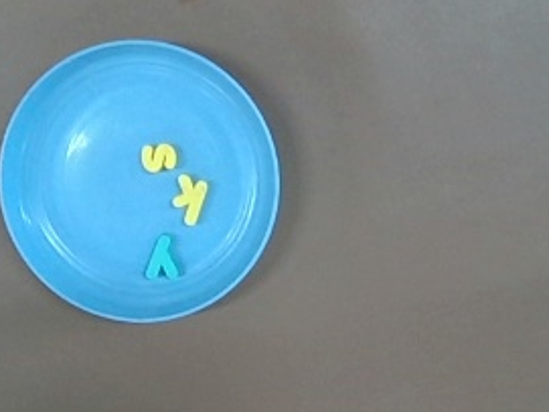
Prompt: Next, the distance between the spot at pixel (310,114) and the spot at pixel (456,43). Give it in centimeters. No need to be exact.
Response: 11 cm

Prompt: Next, the distance between the spot at pixel (537,43) and the spot at pixel (270,201). Give it in centimeters. No need to be exact.
Response: 22 cm

Prompt: Next, the distance between the spot at pixel (266,45) and the spot at pixel (304,165). Give it in centimeters. No need to be exact.
Response: 9 cm

Prompt: The spot at pixel (270,201) — depth (centimeters)? No need to be exact.
Response: 55 cm

Prompt: the depth at the spot at pixel (310,114) (centimeters)? No need to be exact.
Response: 57 cm

Prompt: Give me the range from the camera to the spot at pixel (537,43). Give it in centimeters. No need to be exact.
Response: 56 cm

Prompt: Work out how far the spot at pixel (266,45) is from the camera's viewpoint. Give it in centimeters. No need to be exact.
Response: 56 cm

Prompt: Is the spot at pixel (304,165) less than 27 cm away from where the picture was taken? True or false?
Response: False

